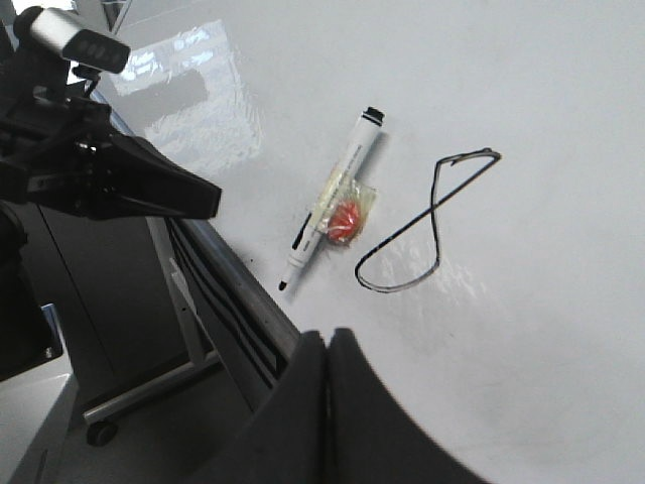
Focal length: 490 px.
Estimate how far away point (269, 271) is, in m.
0.379
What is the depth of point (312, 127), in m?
0.390
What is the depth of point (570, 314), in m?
0.227
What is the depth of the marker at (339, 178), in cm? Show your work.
Actual size ≈ 13.5 cm
Opposite edges: (281, 289), (377, 109)
Size in pixels = √((377 − 281)² + (289 − 109)²) = 204 px
Distance from the camera = focal length × actual size / size in pixels = 490 × 13.5 / 204 = 32.4 cm
